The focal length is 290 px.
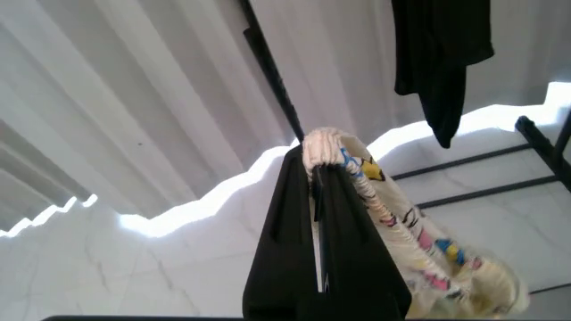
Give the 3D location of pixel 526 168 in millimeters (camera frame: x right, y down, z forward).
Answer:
(803, 23, 949)

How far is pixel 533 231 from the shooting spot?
84.7cm

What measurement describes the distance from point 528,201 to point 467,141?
0.275m

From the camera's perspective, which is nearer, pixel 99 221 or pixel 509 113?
pixel 509 113

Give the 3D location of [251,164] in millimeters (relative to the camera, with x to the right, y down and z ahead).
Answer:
(-144, 16, 1360)

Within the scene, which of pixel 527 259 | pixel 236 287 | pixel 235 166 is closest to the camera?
pixel 527 259

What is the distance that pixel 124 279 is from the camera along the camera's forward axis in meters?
1.240

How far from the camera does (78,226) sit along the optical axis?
1536mm

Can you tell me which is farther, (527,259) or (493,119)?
(493,119)

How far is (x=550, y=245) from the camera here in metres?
0.814

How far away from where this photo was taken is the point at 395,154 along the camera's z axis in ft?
3.781

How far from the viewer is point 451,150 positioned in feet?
3.530

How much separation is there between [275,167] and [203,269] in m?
0.508

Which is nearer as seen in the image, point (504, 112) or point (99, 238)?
point (504, 112)

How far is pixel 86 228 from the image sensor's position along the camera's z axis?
1503mm

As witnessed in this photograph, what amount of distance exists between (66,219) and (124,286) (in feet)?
2.221

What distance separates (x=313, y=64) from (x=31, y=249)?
1.751 metres

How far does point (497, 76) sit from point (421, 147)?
1.147 feet

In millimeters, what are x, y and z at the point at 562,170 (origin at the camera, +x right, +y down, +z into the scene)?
(860, 30, 888)

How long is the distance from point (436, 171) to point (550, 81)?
522mm

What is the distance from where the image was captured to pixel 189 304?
106.2cm

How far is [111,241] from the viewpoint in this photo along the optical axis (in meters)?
1.400

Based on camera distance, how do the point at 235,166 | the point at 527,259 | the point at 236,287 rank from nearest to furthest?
the point at 527,259, the point at 236,287, the point at 235,166
